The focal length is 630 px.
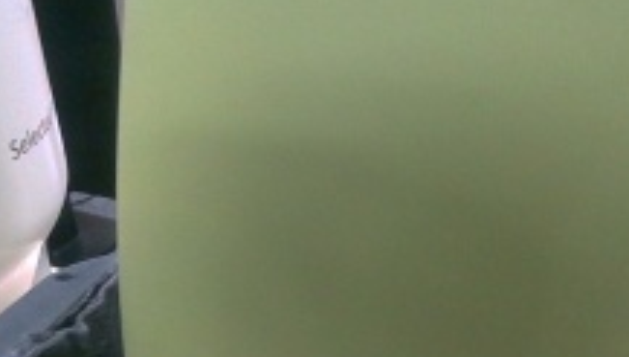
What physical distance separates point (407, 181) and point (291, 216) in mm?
12

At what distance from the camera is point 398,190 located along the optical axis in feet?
0.19

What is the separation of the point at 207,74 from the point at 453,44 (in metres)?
0.02

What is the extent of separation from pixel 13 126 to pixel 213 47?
0.225ft

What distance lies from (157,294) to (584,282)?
44 mm

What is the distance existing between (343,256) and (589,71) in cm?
2.7

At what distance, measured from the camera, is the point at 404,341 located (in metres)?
0.06

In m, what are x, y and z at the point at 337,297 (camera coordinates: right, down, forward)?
(0.002, 0.012, 0.061)

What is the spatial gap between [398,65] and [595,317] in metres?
0.03

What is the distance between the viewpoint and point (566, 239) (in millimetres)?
57

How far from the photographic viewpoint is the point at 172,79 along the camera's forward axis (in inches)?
2.44

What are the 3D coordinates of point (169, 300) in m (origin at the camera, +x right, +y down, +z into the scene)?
(-0.015, 0.013, 0.068)

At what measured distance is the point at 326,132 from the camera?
5.8 centimetres

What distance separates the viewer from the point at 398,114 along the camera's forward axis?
0.184ft

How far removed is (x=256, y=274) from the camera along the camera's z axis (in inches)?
2.46

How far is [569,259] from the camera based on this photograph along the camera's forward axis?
0.189 ft

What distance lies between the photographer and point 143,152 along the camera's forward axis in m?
0.07

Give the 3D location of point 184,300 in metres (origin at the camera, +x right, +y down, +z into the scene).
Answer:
(-0.014, 0.013, 0.067)
